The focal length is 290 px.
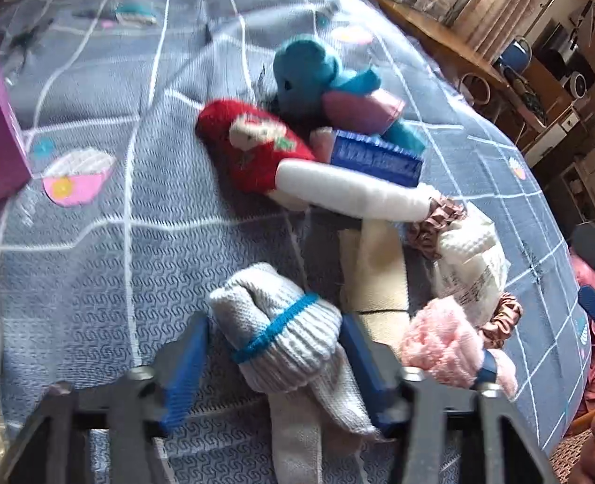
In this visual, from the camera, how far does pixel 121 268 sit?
12.9cm

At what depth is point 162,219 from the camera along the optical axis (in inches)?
6.07

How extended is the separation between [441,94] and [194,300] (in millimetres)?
426

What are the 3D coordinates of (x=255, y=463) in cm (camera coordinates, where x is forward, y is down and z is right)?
(11.5, 11.3, -1.9)

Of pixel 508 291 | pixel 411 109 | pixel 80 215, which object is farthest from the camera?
pixel 411 109

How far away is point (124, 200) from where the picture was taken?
5.40 inches

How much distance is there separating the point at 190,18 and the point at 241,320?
1.412ft

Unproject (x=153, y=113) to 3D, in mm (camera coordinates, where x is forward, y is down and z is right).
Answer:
(168, -90, -99)

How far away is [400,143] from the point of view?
0.218m

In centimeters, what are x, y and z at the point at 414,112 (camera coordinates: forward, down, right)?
(31.3, -16.0, 14.9)

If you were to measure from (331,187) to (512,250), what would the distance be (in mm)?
283

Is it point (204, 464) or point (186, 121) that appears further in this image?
point (186, 121)

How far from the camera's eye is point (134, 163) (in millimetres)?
147

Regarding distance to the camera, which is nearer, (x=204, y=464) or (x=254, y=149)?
(x=204, y=464)

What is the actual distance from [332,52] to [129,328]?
23.8cm

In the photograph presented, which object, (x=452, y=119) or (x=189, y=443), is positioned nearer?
(x=189, y=443)

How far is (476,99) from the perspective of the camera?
33.81 inches

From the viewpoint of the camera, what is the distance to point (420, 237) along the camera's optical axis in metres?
0.191

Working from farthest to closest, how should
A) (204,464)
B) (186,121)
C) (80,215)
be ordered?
1. (186,121)
2. (80,215)
3. (204,464)

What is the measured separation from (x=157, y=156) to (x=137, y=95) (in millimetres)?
90

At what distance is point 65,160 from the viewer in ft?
0.486

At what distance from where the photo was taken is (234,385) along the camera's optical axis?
131 millimetres

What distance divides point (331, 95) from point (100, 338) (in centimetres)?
22.7
